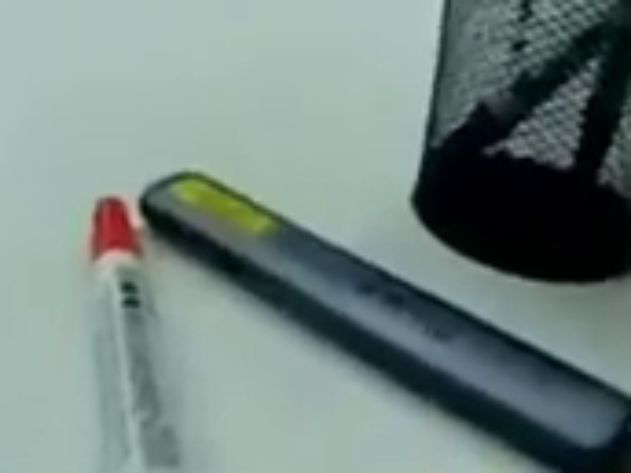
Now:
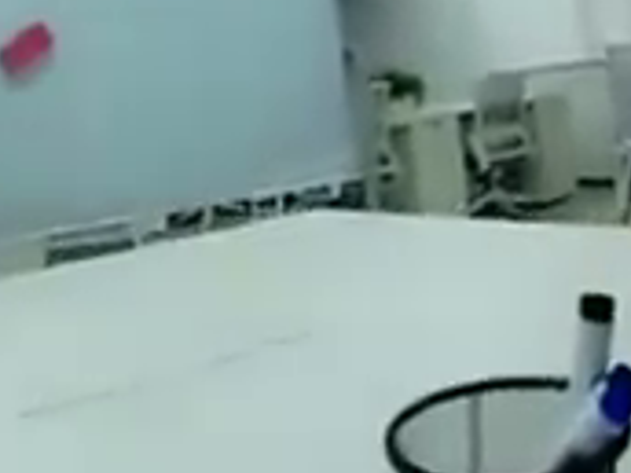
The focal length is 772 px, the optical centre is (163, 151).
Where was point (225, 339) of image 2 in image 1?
out of view
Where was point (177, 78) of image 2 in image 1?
out of view
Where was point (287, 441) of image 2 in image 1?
[296, 24]
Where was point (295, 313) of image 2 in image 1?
out of view
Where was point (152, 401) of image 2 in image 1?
out of view
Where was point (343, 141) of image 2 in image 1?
out of view
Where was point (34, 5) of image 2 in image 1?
out of view
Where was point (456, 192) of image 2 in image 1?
out of view
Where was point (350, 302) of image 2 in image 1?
out of view
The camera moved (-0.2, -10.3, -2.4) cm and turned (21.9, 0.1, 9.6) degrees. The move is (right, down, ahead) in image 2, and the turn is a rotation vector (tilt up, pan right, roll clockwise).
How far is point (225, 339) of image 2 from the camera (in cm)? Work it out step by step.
Same point in image 1: out of view, so can't triangulate
Estimated depth ≈ 72.2 cm
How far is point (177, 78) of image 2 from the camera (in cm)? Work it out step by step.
Same point in image 1: out of view, so can't triangulate
Estimated depth ≈ 155.7 cm
